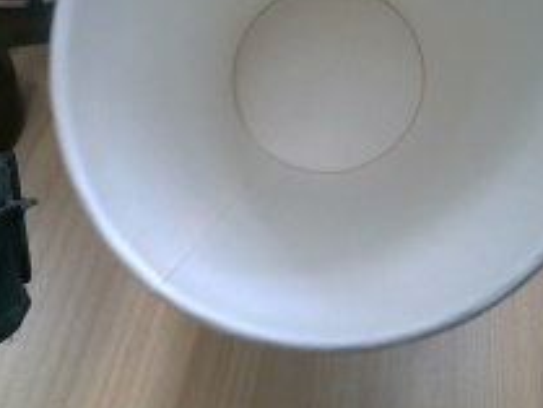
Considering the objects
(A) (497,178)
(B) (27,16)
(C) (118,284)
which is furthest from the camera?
(B) (27,16)

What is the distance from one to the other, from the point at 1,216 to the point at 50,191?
0.160 metres

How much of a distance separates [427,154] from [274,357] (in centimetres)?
12.5

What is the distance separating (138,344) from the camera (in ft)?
0.699

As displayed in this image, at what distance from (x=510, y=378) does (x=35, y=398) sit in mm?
190

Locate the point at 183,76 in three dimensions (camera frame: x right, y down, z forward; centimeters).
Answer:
(-2.0, -2.8, 12.3)

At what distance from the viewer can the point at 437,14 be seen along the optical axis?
125 mm

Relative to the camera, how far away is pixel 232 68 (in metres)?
0.139

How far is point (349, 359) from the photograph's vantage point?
232 mm

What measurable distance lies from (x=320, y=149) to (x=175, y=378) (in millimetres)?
112

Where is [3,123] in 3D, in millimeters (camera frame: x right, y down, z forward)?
(-113, -34, 230)

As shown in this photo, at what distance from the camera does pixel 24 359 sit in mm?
200

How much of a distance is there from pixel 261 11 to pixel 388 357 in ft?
0.516

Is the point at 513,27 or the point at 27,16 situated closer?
the point at 513,27

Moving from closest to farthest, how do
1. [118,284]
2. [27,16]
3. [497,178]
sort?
[497,178] → [118,284] → [27,16]

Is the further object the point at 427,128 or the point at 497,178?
the point at 427,128

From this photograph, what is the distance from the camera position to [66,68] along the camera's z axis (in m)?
0.093

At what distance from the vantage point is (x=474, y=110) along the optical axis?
0.385 ft

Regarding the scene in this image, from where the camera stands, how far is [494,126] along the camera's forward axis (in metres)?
0.110

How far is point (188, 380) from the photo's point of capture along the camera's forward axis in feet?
0.695

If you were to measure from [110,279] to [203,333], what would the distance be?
4.2 cm

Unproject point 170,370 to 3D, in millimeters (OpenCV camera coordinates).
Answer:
(-38, 61, 212)
